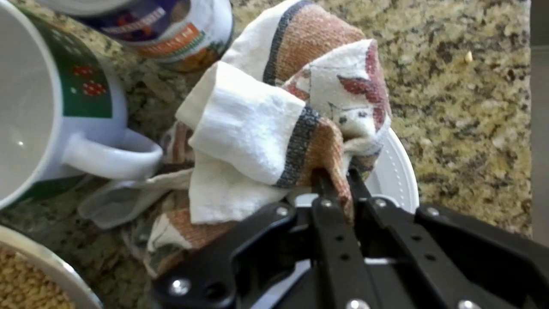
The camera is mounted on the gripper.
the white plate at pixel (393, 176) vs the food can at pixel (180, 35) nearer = food can
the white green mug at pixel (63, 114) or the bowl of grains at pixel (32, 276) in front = white green mug
